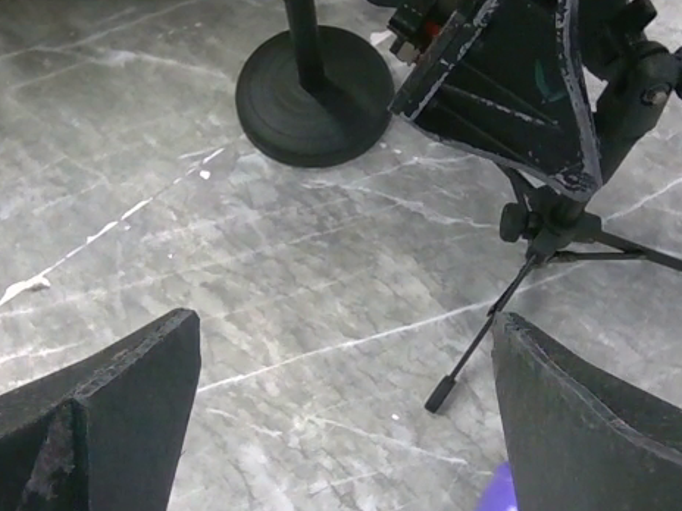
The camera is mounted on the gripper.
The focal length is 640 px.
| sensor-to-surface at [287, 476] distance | 14.2 inches |
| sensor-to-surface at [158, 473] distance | 4.9 inches |
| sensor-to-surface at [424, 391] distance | 14.7 inches |
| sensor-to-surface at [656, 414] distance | 3.3 inches |
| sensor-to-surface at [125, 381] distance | 4.2 inches |
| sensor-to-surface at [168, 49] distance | 18.6 inches |
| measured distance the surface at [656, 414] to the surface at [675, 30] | 18.2 inches |
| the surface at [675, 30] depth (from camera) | 17.9 inches |
